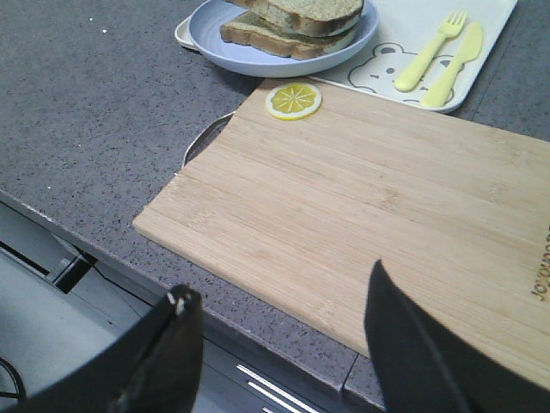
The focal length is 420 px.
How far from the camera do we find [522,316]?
0.280 metres

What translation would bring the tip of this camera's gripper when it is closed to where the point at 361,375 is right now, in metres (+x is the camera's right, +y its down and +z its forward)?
(0.057, 0.088, 0.169)

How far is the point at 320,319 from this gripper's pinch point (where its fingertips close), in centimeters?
19.0

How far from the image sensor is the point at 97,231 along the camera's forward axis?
0.390m

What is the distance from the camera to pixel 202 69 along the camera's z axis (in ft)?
1.736

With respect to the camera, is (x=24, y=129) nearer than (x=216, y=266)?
No

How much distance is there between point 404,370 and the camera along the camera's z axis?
0.085m

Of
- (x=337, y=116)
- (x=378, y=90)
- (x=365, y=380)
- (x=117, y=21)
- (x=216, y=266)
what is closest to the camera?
(x=365, y=380)

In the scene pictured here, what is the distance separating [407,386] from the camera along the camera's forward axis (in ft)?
0.276

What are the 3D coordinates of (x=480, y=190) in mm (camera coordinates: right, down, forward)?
(169, -5, 346)

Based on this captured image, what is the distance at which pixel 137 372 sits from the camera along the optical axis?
0.239 ft

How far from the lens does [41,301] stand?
4.454 feet

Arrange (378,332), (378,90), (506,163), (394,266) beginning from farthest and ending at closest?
(378,90)
(506,163)
(394,266)
(378,332)

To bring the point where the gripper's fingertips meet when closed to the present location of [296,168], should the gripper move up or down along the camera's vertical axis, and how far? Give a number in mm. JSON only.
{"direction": "up", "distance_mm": 58}

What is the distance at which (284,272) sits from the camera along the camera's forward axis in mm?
322

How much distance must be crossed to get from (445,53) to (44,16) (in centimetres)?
59.6

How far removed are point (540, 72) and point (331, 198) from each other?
0.281 meters

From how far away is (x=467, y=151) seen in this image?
1.221 ft

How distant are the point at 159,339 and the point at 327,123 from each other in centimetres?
35.5

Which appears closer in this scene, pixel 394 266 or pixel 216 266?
pixel 394 266

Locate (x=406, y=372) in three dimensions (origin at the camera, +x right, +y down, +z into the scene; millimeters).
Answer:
(26, 35, 84)

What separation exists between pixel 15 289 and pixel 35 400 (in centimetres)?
158.4

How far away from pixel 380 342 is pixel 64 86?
0.556 meters

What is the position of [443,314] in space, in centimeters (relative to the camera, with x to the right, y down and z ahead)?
(11.6, 7.9, 28.7)

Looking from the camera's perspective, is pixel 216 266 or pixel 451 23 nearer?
pixel 216 266

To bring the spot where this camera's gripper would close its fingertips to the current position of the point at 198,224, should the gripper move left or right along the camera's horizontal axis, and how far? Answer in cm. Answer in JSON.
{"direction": "left", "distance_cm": 6.6}

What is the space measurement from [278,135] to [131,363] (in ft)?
1.155
